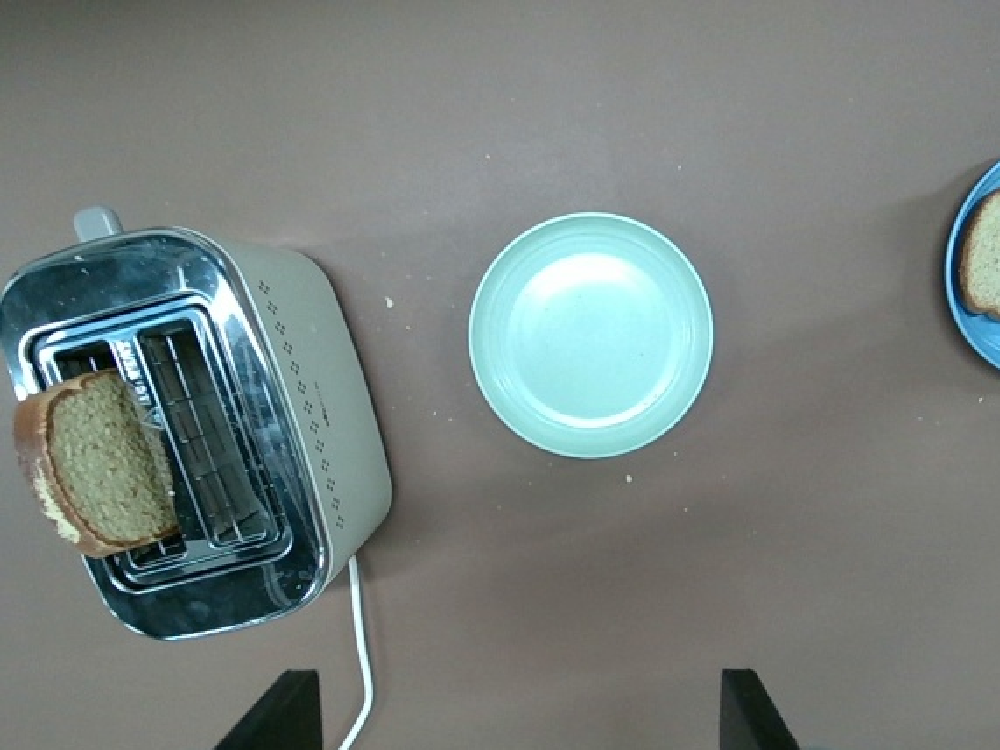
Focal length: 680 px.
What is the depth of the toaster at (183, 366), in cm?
40.3
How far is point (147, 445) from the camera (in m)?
0.412
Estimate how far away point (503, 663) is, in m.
0.624
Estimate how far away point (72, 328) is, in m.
0.390
